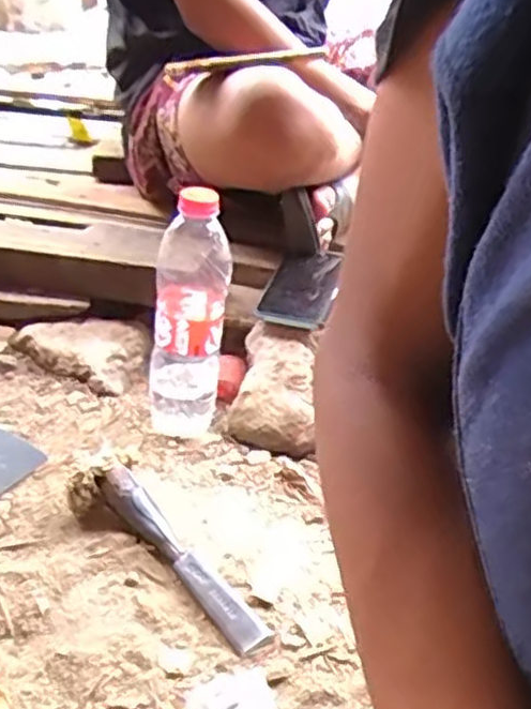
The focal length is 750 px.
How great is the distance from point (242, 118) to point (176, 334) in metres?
0.265

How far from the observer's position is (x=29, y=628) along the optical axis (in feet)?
1.650

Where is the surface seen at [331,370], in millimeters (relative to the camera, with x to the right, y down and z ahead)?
(26, 6, 298)

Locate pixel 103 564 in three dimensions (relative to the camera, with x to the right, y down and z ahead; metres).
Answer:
(-0.120, 0.155, 0.546)

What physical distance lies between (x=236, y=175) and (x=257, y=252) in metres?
0.085

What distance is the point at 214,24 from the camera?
3.305 feet

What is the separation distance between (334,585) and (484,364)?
401 millimetres

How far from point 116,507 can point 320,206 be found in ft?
1.471

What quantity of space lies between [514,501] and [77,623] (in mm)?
397

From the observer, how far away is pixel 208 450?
0.686m

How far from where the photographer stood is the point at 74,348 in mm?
765

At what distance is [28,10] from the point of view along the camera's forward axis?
2.368 meters

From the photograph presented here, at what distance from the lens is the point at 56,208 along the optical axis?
1.013 meters

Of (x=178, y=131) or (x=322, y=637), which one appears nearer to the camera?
(x=322, y=637)

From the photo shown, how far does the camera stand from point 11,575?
0.534 metres

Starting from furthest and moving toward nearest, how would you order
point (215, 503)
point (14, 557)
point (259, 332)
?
point (259, 332) > point (215, 503) > point (14, 557)

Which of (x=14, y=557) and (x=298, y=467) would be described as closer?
(x=14, y=557)

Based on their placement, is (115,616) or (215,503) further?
(215,503)

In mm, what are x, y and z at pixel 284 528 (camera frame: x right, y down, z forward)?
(15, 140, 604)

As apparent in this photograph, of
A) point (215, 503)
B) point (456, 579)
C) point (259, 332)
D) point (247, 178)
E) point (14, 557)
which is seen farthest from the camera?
point (247, 178)

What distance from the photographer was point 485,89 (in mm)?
160

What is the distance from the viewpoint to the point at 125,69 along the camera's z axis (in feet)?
3.482

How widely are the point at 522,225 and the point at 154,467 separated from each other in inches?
20.89
